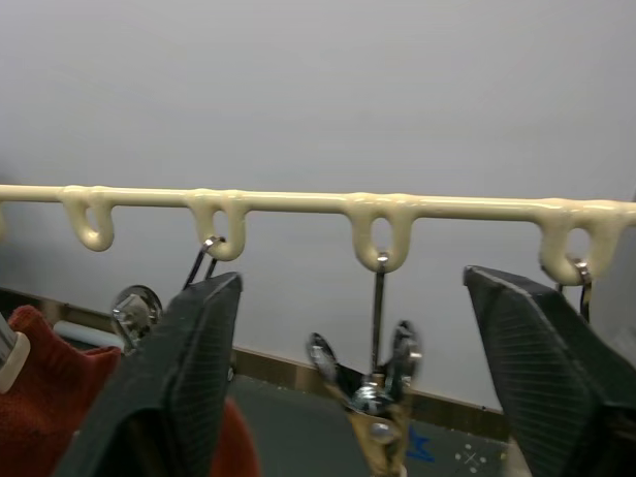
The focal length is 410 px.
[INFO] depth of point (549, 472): 0.069 metres.
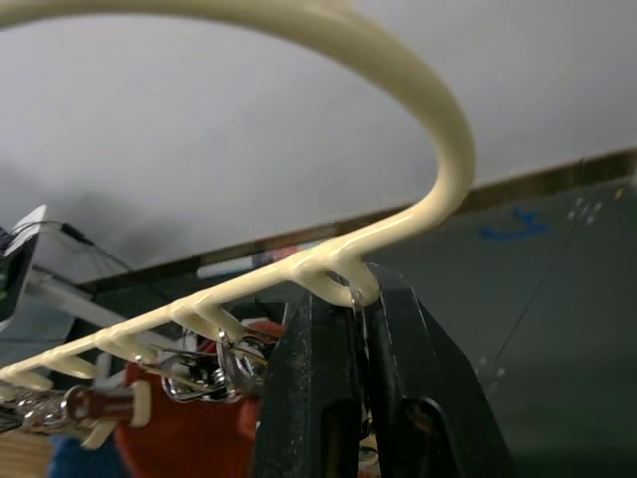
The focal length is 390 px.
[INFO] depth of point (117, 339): 0.108 metres.
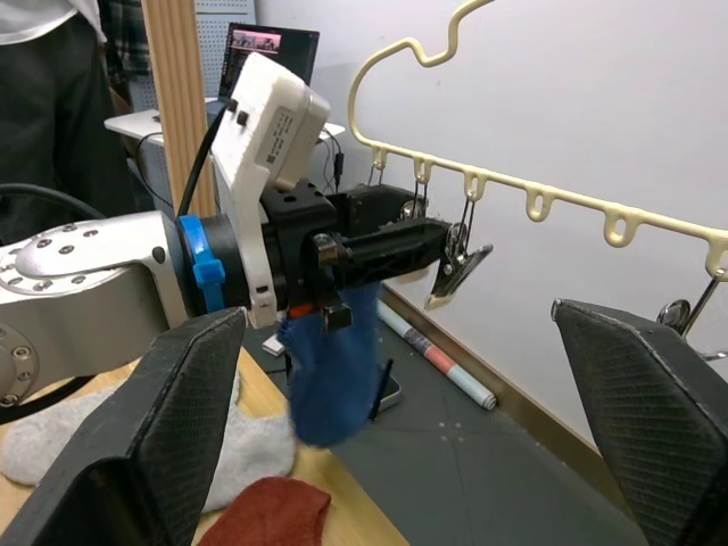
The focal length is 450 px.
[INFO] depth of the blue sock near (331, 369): 0.252 metres.
